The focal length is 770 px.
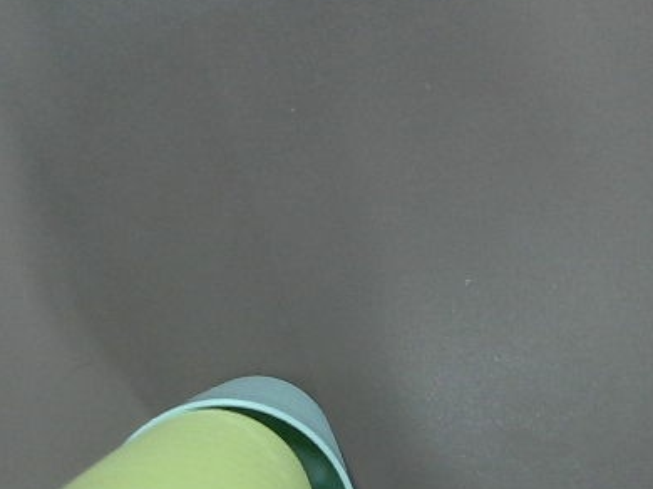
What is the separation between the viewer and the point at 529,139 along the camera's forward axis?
291 millimetres

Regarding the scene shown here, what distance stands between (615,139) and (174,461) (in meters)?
0.207

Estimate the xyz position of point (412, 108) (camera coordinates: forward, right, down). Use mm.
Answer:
(289, 32, -51)

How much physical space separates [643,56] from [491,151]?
63 millimetres

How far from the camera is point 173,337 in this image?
298mm

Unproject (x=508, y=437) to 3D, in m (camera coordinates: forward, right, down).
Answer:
(0.306, 0.070, 0.075)

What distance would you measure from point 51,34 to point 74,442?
0.160 metres

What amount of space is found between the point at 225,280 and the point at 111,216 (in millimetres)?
50

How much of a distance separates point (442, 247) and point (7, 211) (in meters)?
0.168

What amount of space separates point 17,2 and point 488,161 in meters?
0.185

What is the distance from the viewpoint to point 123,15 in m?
0.282

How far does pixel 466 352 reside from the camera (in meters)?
0.301

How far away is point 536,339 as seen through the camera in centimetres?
30.1

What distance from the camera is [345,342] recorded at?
30.0 cm

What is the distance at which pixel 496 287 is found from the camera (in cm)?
29.8

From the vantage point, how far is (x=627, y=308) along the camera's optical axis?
0.985ft

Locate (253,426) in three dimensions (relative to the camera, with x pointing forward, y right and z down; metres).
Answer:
(0.198, -0.019, 0.047)

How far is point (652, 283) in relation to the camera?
299mm
